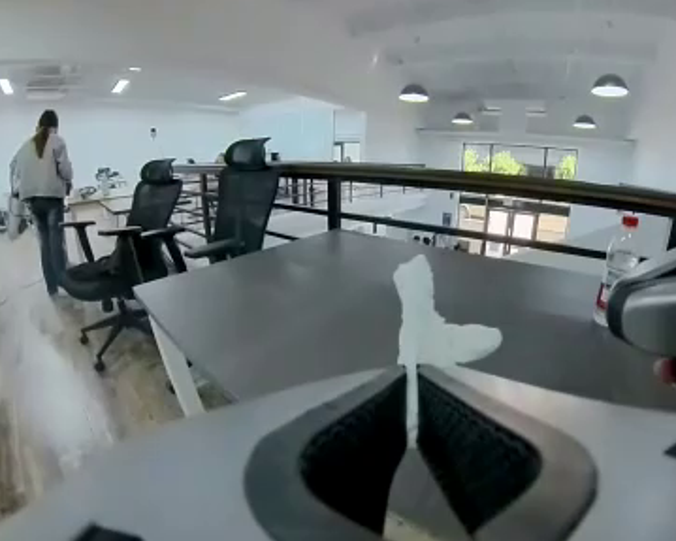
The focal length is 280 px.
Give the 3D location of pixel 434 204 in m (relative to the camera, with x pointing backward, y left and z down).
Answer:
(-6.945, -2.472, -1.705)

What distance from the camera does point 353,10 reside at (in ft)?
11.466

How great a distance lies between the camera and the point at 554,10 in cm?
220.2

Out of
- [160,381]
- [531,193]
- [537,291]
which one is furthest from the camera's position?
[160,381]

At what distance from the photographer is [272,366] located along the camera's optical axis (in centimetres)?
44.3

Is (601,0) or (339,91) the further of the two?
(339,91)

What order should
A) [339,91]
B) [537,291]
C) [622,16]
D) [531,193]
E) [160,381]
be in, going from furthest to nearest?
1. [339,91]
2. [622,16]
3. [160,381]
4. [531,193]
5. [537,291]

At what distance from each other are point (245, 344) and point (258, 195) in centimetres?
104.5

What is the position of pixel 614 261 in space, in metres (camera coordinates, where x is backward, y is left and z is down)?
(-0.375, -0.507, 0.001)

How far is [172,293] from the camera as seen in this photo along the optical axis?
2.210 feet

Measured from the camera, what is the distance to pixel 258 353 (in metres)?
0.473

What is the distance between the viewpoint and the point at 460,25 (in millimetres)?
3281

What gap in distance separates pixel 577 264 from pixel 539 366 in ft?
2.182

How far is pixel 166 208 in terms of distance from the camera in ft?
5.578

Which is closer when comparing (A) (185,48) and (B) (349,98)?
(A) (185,48)

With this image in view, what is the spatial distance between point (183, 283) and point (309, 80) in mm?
4657

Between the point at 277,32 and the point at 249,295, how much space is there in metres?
4.489

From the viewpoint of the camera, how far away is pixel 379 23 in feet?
12.399

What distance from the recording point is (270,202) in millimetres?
1352

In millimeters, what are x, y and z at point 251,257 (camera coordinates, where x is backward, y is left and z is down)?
(-917, 276, -38)

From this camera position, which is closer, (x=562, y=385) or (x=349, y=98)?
(x=562, y=385)

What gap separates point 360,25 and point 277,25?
1.598 m

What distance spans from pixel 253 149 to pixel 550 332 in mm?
1469
